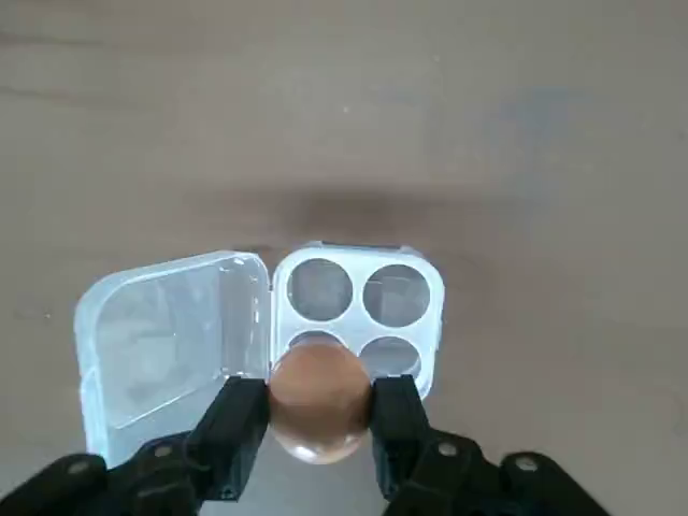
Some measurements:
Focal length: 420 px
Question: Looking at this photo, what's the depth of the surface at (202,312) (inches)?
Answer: 9.6

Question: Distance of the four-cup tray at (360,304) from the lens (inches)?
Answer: 10.0

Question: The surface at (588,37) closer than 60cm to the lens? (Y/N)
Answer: Y

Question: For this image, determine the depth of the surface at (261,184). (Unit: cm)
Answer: 26.9

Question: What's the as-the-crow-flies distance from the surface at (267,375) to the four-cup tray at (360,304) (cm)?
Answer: 7.5

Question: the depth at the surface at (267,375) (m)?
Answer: 0.262

